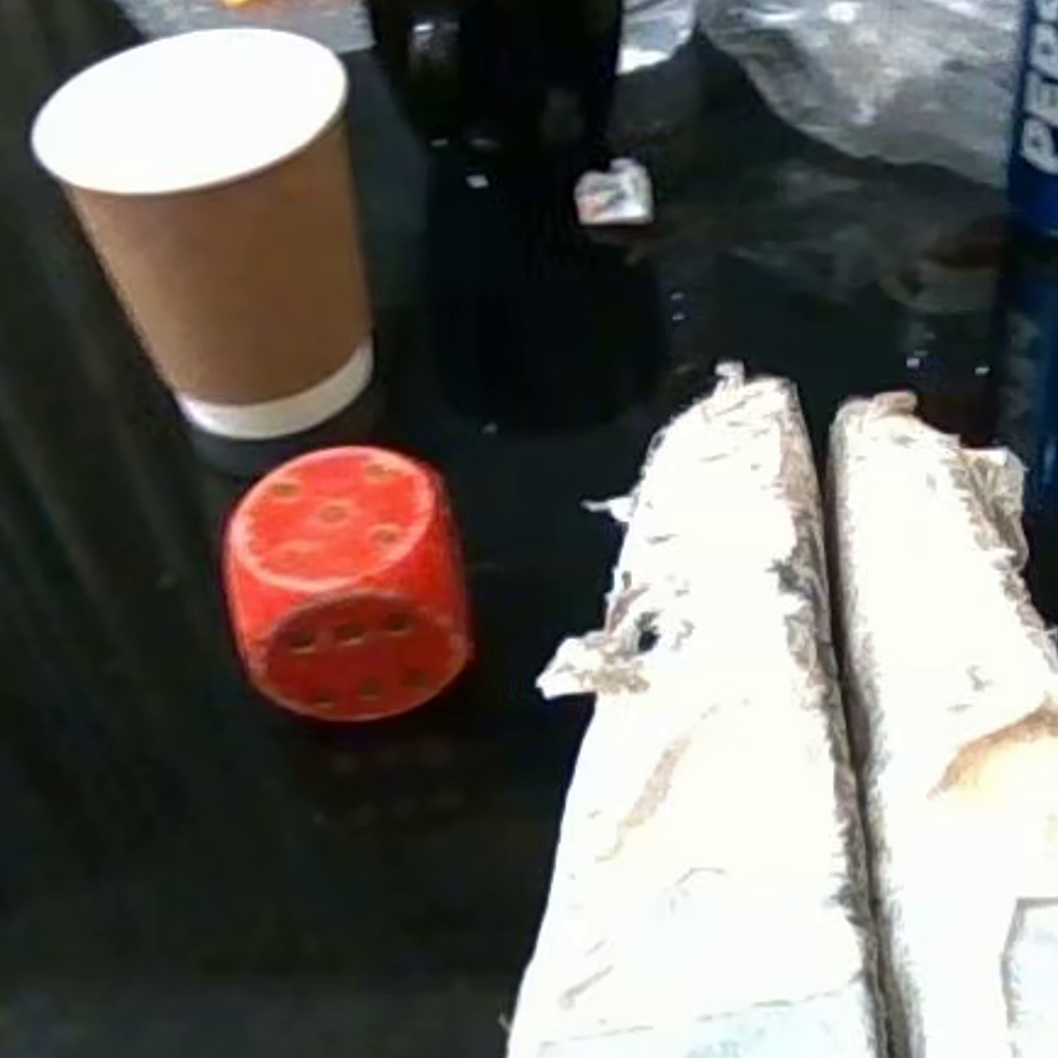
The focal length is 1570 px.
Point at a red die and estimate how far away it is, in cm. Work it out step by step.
Location: (349, 583)
Endpoints: (328, 446), (363, 722)
Span in the image = sqrt((363 - 328)^2 + (722 - 446)^2) = 278 px
Physical span ≈ 6.7 cm
Distance = focal length * physical span / span in the image = 1570 * 6.7 / 278 = 37.8 cm
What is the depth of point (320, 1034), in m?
0.324
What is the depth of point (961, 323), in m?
0.478
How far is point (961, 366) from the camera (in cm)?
46.2
